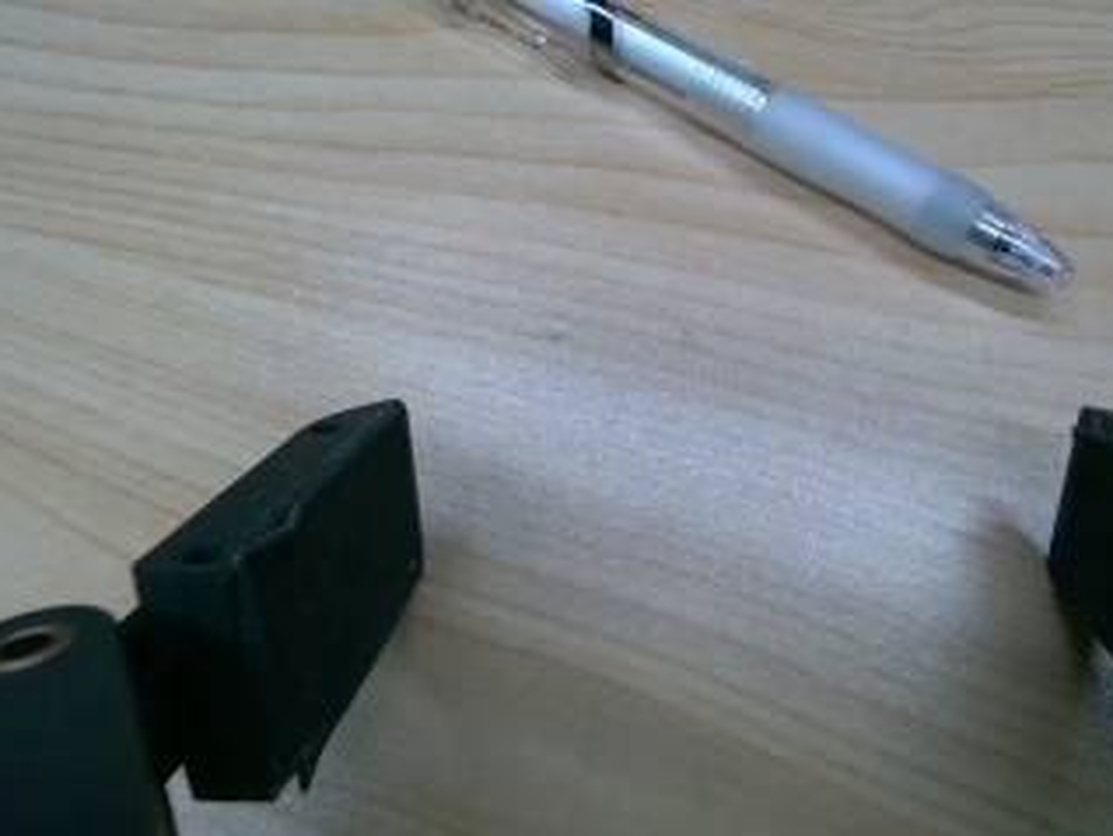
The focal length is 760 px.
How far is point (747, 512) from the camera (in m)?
0.104
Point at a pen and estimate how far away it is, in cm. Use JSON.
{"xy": [901, 190], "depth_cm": 11.8}
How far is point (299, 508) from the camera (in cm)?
6.5
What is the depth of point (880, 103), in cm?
14.0
